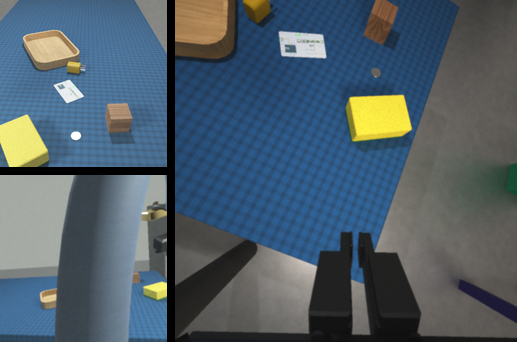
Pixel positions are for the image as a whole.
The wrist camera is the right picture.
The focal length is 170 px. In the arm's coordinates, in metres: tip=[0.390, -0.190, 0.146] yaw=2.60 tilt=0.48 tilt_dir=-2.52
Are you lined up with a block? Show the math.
Block: pixel (380, 21)
Going straight down, the gripper lands at: (327, 217)
Gap right in the image ≈ 0.082 m
Gap up in the image ≈ 0.382 m
Image right, in the arm's axes = (cos(yaw), sin(yaw)) = (cos(2.60), sin(2.60)) = (-0.857, 0.516)
Image up, in the arm's axes = (-sin(yaw), cos(yaw)) = (-0.516, -0.857)
Move = gap right * image right + gap up * image up = 0.082 * (-0.857, 0.516) + 0.382 * (-0.516, -0.857) = (-0.267, -0.285) m
Target = tip + move = (0.390, -0.190) + (-0.267, -0.285) = (0.123, -0.475) m
Distance to move = sqrt((-0.267)^2 + (-0.285)^2) = 0.391 m
Lined up (within 0.02 m)? 0.391 >= 0.02, so no
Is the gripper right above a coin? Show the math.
Coin: pixel (375, 73)
Going straight down, the gripper lands at: (327, 217)
Gap right in the image ≈ 0.088 m
Gap up in the image ≈ 0.299 m
Image right, in the arm's axes = (cos(yaw), sin(yaw)) = (cos(2.60), sin(2.60)) = (-0.857, 0.516)
Image up, in the arm's axes = (-sin(yaw), cos(yaw)) = (-0.516, -0.857)
Move = gap right * image right + gap up * image up = 0.088 * (-0.857, 0.516) + 0.299 * (-0.516, -0.857) = (-0.230, -0.211) m
Target = tip + move = (0.390, -0.190) + (-0.230, -0.211) = (0.160, -0.401) m
Distance to move = sqrt((-0.230)^2 + (-0.211)^2) = 0.312 m
Lined up (within 0.02 m)? 0.312 >= 0.02, so no
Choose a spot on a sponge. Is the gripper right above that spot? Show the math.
Sponge: pixel (377, 117)
Going straight down, the gripper lands at: (327, 217)
Gap right in the image ≈ 0.076 m
Gap up in the image ≈ 0.176 m
Image right, in the arm's axes = (cos(yaw), sin(yaw)) = (cos(2.60), sin(2.60)) = (-0.857, 0.516)
Image up, in the arm's axes = (-sin(yaw), cos(yaw)) = (-0.516, -0.857)
Move = gap right * image right + gap up * image up = 0.076 * (-0.857, 0.516) + 0.176 * (-0.516, -0.857) = (-0.156, -0.112) m
Target = tip + move = (0.390, -0.190) + (-0.156, -0.112) = (0.234, -0.302) m
Distance to move = sqrt((-0.156)^2 + (-0.112)^2) = 0.192 m
Lined up (within 0.02 m)? 0.192 >= 0.02, so no
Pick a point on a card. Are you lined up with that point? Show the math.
Card: pixel (302, 45)
Going straight down, the gripper lands at: (327, 217)
Gap right in the image ≈ -0.066 m
Gap up in the image ≈ 0.329 m
Image right, in the arm's axes = (cos(yaw), sin(yaw)) = (cos(2.60), sin(2.60)) = (-0.857, 0.516)
Image up, in the arm's axes = (-sin(yaw), cos(yaw)) = (-0.516, -0.857)
Move = gap right * image right + gap up * image up = -0.066 * (-0.857, 0.516) + 0.329 * (-0.516, -0.857) = (-0.113, -0.316) m
Target = tip + move = (0.390, -0.190) + (-0.113, -0.316) = (0.277, -0.506) m
Distance to move = sqrt((-0.113)^2 + (-0.316)^2) = 0.336 m
Lined up (within 0.02 m)? 0.336 >= 0.02, so no
